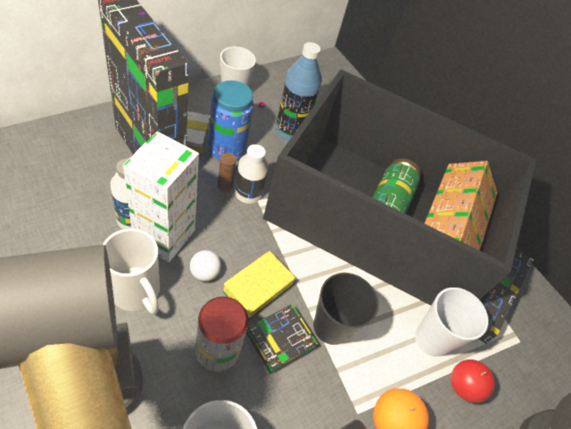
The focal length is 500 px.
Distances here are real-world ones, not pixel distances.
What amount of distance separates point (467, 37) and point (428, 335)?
0.74m

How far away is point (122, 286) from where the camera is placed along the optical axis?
0.70m

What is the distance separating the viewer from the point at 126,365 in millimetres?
583

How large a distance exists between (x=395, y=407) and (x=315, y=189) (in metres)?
0.34

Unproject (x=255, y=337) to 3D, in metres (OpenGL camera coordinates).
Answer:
(-0.045, -0.183, -0.745)

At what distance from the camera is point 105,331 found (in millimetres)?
347

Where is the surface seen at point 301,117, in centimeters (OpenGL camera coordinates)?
(3.1, 18.9, -97.5)

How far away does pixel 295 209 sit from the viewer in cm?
83.9

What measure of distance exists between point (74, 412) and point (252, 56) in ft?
2.66

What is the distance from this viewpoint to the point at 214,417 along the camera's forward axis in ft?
2.20

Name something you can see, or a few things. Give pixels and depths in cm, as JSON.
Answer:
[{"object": "box", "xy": [143, 75], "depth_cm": 71.4}, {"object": "cup", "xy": [456, 317], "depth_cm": 79.9}, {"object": "ball", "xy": [205, 265], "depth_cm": 77.7}, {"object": "bottle", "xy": [252, 175], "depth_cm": 85.2}]

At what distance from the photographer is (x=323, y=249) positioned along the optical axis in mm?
885

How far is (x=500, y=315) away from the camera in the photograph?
2.703 ft

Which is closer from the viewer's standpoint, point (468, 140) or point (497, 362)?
point (497, 362)

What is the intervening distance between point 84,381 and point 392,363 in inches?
21.66

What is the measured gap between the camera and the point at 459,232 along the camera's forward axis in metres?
0.79

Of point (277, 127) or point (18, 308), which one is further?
point (277, 127)

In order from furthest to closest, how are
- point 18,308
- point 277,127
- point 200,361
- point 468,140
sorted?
point 277,127 > point 468,140 > point 200,361 > point 18,308
